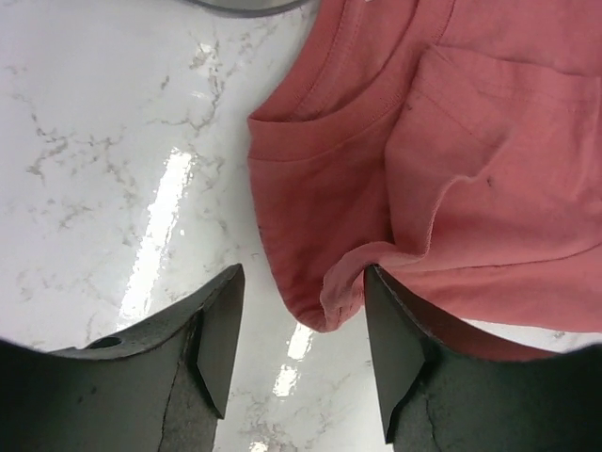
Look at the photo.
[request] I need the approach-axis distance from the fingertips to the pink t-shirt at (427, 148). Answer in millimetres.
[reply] 78 millimetres
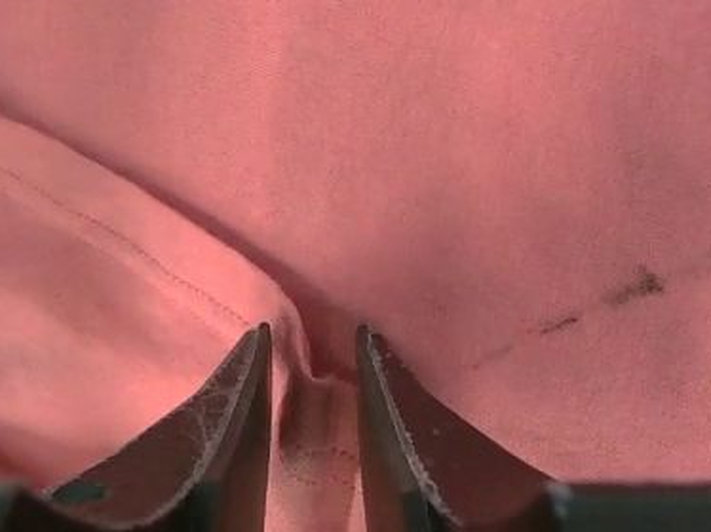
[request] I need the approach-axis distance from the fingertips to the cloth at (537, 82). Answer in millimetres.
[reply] 22 millimetres
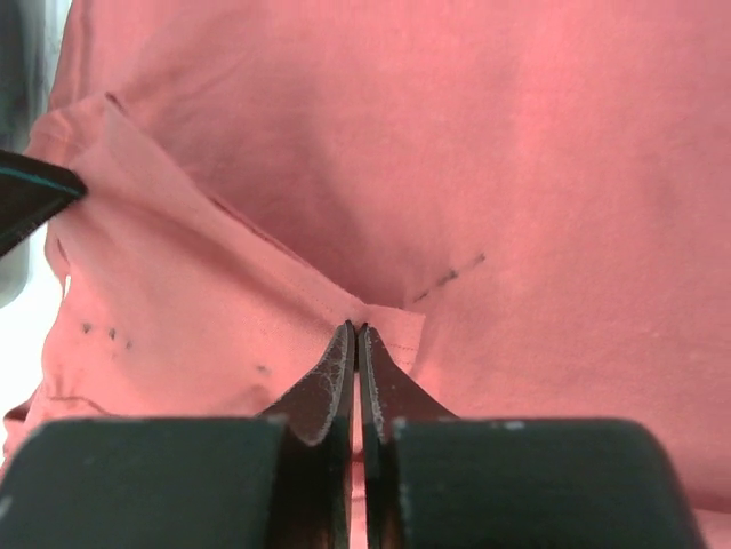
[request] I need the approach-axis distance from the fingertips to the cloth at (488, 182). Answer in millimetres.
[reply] 69 millimetres
